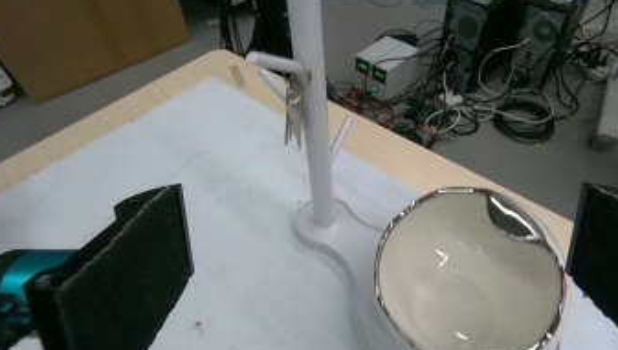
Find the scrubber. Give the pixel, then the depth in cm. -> Can't see any scrubber
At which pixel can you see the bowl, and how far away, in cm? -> (464, 284), 32 cm
